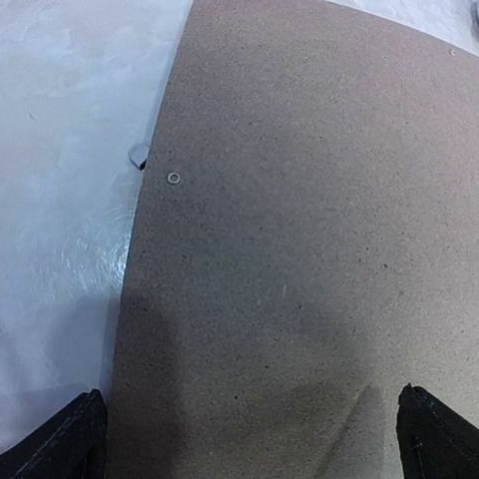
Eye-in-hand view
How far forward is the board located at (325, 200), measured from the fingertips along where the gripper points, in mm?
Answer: about 55 millimeters
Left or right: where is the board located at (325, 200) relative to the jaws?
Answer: right
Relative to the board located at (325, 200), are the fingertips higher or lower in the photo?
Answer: lower
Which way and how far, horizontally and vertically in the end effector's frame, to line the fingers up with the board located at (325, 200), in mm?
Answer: 28 millimeters to the right / 45 millimeters up
